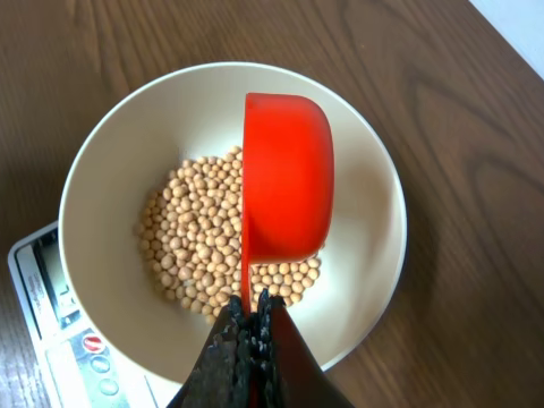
Estimate, in the real 3D scene, the distance from the white scale seen at (42, 272) to the white bowl seen at (98, 194).
Answer:
9.2 centimeters
What is the distance between the camera and the red scoop seen at (286, 170)?
Answer:
10.7 centimeters
Please verify whether the lens is less than 51 centimeters from the white scale seen at (42, 272). Yes or no?
Answer:
yes
Is the spot at (358, 33) nearer the camera than the white bowl seen at (98, 194), or is it the reverse?
Answer:
the white bowl seen at (98, 194)
How much distance separates the camera from the spot at (78, 376)?
Answer:
22.0 centimeters
what is distance between the red scoop seen at (286, 170) and the spot at (435, 374)
Answer:
22.3 centimeters
